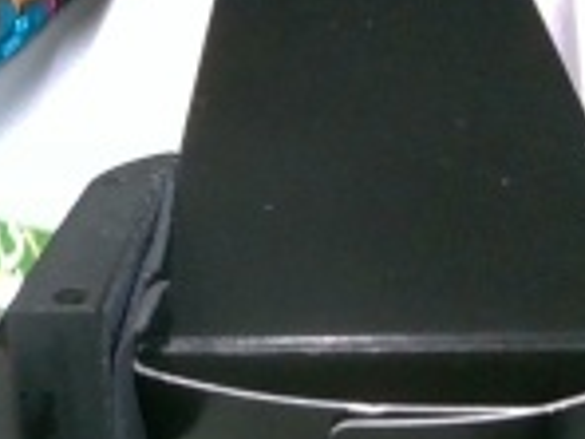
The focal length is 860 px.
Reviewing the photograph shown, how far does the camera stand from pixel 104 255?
0.08m

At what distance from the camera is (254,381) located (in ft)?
0.23

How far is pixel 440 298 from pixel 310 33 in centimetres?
6.0

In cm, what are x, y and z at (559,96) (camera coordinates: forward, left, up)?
(10.5, -3.3, 1.5)

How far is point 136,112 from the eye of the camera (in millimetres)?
216

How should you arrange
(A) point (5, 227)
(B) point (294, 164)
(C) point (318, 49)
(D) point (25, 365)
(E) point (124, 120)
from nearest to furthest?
(D) point (25, 365), (B) point (294, 164), (C) point (318, 49), (A) point (5, 227), (E) point (124, 120)

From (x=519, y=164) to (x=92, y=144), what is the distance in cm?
13.7

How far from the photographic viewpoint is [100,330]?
2.72 inches

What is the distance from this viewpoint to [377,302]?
75 millimetres

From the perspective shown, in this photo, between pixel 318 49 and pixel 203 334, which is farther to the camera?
pixel 318 49

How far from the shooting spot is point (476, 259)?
8.0cm

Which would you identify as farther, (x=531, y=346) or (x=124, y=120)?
(x=124, y=120)

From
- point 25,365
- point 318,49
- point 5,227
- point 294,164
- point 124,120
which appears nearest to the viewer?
point 25,365

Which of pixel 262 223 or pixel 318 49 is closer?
pixel 262 223

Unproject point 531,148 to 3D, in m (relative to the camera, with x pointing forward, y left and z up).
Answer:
(0.095, -0.027, 0.008)

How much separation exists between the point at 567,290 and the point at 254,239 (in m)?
0.03

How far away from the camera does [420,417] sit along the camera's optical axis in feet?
0.23

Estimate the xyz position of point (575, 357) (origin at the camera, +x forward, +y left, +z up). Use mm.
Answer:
(71, -23, -11)

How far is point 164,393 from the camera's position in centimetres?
7.2

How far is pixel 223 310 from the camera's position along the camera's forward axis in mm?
75

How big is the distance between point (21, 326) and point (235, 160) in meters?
0.03

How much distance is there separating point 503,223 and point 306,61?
1.63 inches

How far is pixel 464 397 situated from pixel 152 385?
0.03m
